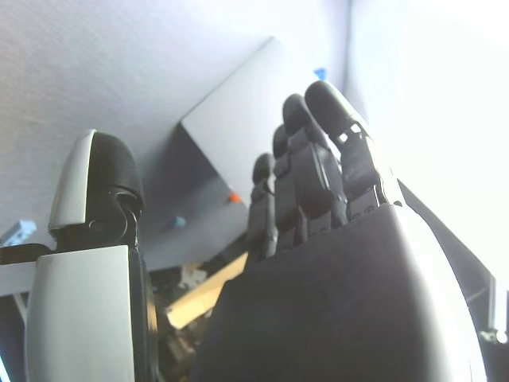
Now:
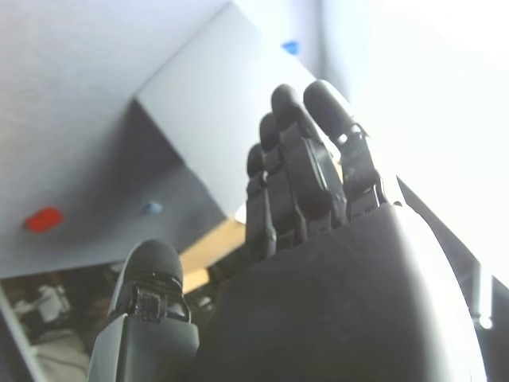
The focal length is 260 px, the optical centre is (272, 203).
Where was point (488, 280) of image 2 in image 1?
[503, 295]
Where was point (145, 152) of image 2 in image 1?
[180, 170]
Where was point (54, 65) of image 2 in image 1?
[117, 96]
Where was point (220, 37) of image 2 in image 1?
[263, 69]
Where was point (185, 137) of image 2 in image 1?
[230, 161]
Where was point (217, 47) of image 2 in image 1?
[260, 78]
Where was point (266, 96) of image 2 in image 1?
hidden
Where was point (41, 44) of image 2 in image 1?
[109, 78]
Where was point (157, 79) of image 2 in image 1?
[202, 106]
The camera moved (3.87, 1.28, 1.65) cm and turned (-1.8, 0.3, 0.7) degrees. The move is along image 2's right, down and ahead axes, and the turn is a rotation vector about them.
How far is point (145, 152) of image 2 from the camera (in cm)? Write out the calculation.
In image 1: (180, 170)
Lens distortion: small
With the camera's turn undone = (180, 170) rotated by (1.8, -0.3, -0.7) degrees = (178, 163)
Parallax in x = 178 - 145 = 33 px
Pixels from centre = 178 - 272 = -94 px
Depth = (focal length * move right - pixels from centre * move ahead) / parallax = (260 * 3.87 - (-94) * 1.65) / 33 = (1006.2 - (-155.1)) / 33 = 1161.3 / 33 = 35.2 cm
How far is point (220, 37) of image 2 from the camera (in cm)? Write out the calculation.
In image 1: (263, 69)
Lens distortion: small
With the camera's turn undone = (263, 69) rotated by (1.8, -0.3, -0.7) degrees = (260, 59)
Parallax in x = 260 - 220 = 40 px
Pixels from centre = 260 - 272 = -12 px
Depth = (focal length * move right - pixels from centre * move ahead) / parallax = (260 * 3.87 - (-12) * 1.65) / 40 = (1006.2 - (-19.8)) / 40 = 1026 / 40 = 25.6 cm
